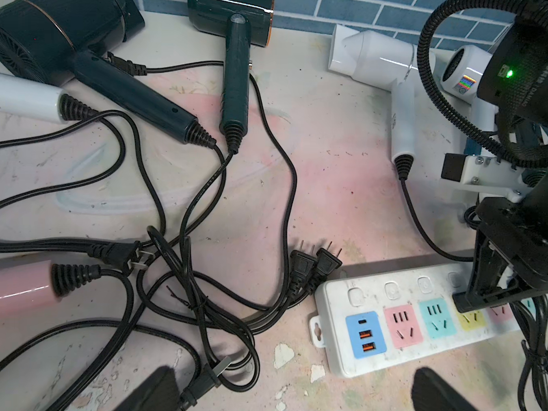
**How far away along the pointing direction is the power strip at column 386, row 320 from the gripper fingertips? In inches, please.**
That'd be 4.9 inches.

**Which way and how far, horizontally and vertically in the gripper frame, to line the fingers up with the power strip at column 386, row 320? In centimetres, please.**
In gripper coordinates, pointing the fingers straight at the power strip at column 386, row 320 calls for a shift of 8.6 centimetres to the right and 11.2 centimetres down.

